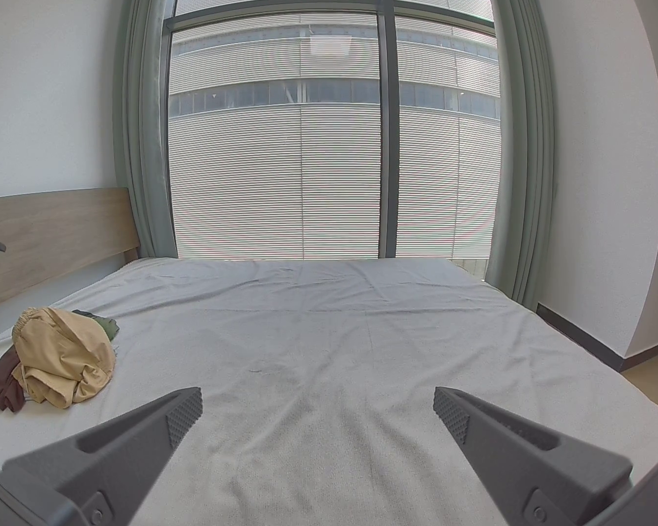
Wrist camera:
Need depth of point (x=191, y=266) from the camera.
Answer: 51.5 inches or so.
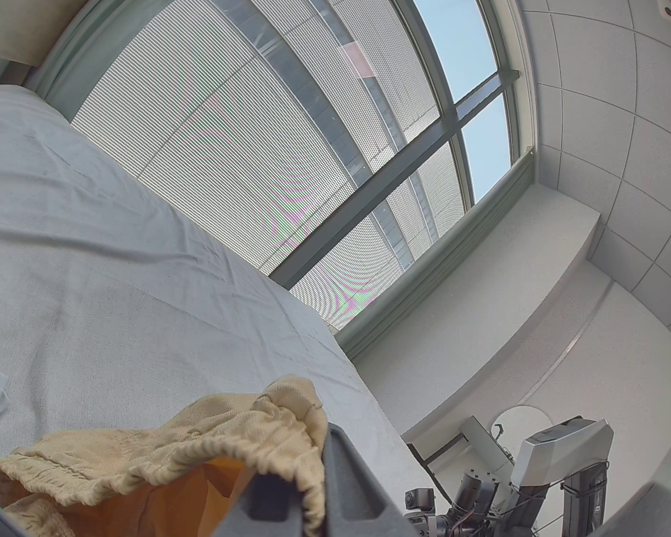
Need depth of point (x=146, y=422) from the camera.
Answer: 8.3 inches or so.
